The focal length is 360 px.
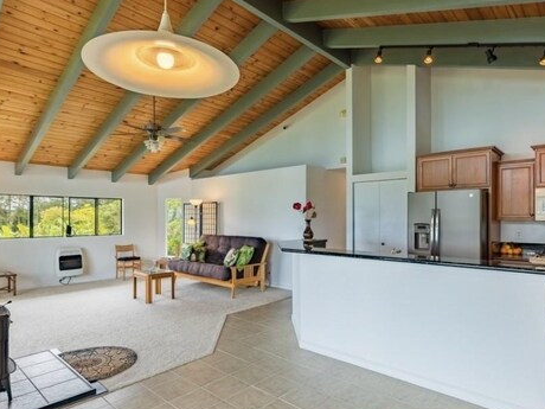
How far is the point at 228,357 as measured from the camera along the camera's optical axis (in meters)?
3.85

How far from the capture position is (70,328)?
4871 mm

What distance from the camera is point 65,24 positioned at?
14.4ft

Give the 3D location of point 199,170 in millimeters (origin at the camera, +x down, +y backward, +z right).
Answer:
(-890, -9346, -1880)

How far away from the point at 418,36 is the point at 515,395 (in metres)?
3.92

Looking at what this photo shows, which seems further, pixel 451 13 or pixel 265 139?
pixel 265 139

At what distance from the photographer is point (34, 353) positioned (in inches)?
156

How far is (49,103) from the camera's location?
18.4 feet

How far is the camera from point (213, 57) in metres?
1.78

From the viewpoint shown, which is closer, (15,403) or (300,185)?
(15,403)

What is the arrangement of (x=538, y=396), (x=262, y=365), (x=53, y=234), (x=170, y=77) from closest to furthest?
1. (x=170, y=77)
2. (x=538, y=396)
3. (x=262, y=365)
4. (x=53, y=234)

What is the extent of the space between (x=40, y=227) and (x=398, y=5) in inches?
322

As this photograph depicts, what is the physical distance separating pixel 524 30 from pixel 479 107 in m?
1.67

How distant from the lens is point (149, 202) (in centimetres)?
986

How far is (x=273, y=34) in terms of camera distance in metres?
5.21

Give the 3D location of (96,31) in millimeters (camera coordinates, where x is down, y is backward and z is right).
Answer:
(-2040, -4259, -2072)

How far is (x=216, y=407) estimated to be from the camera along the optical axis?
9.40 feet

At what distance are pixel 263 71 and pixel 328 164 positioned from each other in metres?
2.33

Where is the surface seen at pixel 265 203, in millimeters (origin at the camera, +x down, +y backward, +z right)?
(-27, -7815, -137)

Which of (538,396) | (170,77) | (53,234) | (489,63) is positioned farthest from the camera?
(53,234)

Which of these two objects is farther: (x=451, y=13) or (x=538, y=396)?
(x=451, y=13)

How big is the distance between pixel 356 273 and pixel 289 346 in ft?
4.09

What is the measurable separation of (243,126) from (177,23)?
3.24 meters
